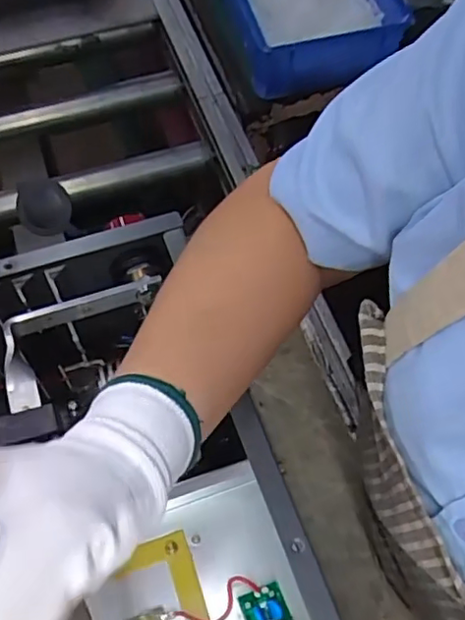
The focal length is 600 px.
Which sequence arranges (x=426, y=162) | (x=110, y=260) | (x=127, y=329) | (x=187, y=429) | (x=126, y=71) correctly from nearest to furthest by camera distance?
(x=187, y=429), (x=426, y=162), (x=110, y=260), (x=127, y=329), (x=126, y=71)

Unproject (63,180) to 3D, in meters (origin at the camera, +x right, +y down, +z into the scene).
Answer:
(-0.228, -0.174, 0.814)

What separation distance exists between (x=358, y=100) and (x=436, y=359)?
137 mm

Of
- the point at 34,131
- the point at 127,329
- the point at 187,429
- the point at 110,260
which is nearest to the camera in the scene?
the point at 187,429

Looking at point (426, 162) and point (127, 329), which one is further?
point (127, 329)

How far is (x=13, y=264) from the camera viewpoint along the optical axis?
407mm

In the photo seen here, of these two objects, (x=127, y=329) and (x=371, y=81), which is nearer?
(x=371, y=81)

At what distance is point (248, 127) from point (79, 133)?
0.853 feet

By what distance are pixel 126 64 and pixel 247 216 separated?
2.623 feet

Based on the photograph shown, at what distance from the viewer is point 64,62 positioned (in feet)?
3.281

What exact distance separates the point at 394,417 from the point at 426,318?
53 millimetres

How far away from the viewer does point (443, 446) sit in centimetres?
27.2

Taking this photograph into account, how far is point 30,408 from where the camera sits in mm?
405

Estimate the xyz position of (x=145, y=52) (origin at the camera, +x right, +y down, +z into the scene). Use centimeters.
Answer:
(-14.6, -42.7, 102.0)

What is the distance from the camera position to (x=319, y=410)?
2.091 ft

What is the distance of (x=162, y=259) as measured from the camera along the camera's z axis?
1.495 feet

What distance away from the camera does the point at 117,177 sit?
2.710 ft

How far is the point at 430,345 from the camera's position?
0.278m

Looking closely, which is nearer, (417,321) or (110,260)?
(417,321)

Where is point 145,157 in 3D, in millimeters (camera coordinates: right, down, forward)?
(-118, -206, 826)

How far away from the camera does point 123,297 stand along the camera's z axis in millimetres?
453

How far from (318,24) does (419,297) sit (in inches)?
29.12

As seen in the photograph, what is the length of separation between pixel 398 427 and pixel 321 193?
12.3 centimetres
